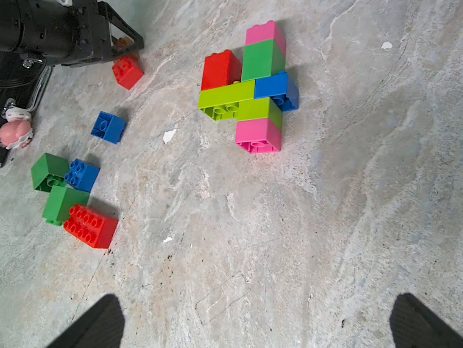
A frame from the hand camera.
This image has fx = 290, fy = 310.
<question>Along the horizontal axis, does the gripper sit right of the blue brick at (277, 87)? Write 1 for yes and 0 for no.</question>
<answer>0</answer>
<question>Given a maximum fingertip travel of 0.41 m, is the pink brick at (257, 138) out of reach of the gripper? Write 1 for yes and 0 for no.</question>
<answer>0</answer>
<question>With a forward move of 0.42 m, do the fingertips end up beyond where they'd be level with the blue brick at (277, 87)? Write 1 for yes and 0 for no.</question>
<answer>1</answer>
